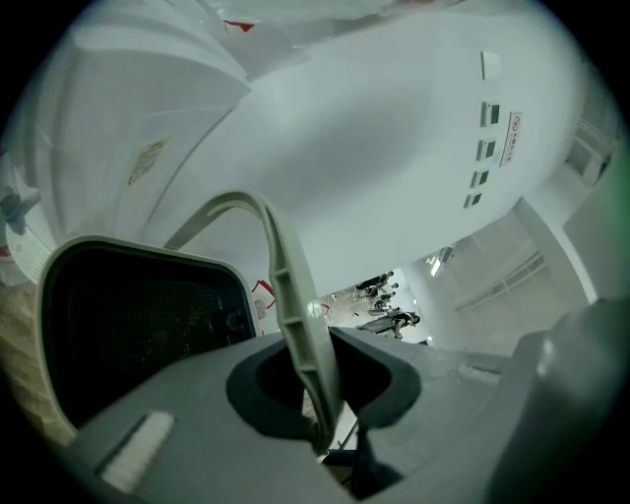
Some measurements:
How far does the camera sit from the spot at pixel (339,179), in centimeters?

approx. 34.5 cm

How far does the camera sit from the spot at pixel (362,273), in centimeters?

approx. 82.1 cm

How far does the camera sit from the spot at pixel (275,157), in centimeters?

approx. 27.9 cm

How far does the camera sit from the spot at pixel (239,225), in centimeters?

approx. 41.5 cm

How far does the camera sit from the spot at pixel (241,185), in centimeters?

approx. 31.3 cm

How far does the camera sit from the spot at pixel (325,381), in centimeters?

approx. 7.4 cm

